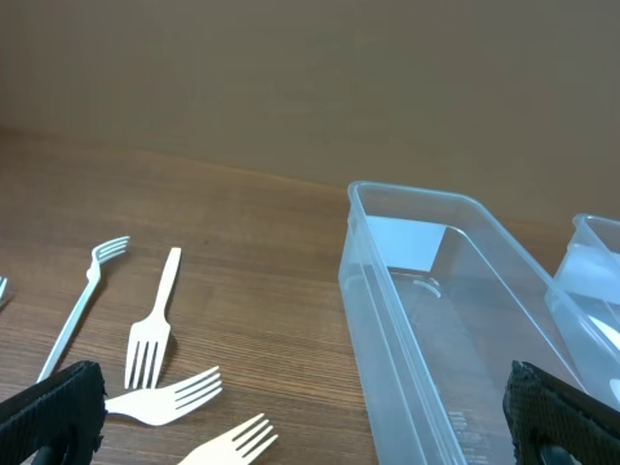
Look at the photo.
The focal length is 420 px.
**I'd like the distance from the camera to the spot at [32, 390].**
75 mm

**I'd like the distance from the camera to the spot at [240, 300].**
372 mm

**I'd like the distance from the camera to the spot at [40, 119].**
606 mm

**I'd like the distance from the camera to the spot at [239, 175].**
603 mm

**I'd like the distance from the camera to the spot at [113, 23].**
538 mm

